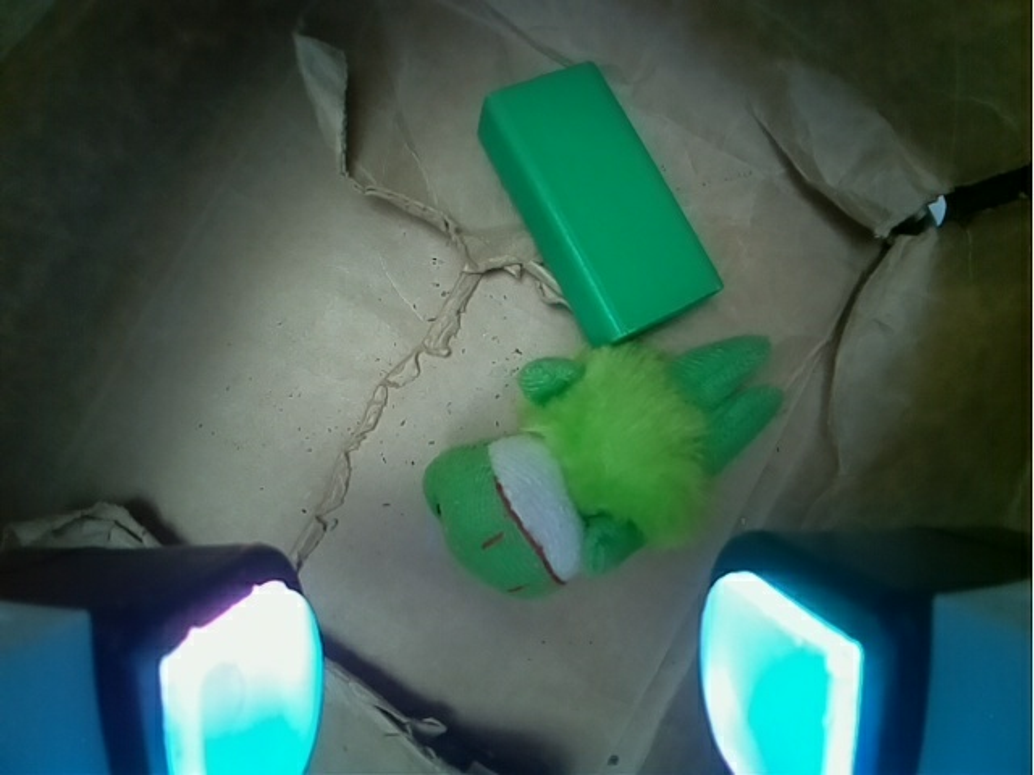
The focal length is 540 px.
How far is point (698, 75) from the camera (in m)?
0.126
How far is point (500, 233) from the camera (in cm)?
12.5
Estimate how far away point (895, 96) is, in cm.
10.2
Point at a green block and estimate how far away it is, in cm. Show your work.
Location: (616, 238)
Endpoints: (530, 82), (660, 320)
Apparent size = sqrt((660 - 530)**2 + (320 - 82)**2) = 271 px
True size ~ 5.7 cm
Distance = focal length * true size / apparent size = 540 * 5.7 / 271 = 11.4 cm
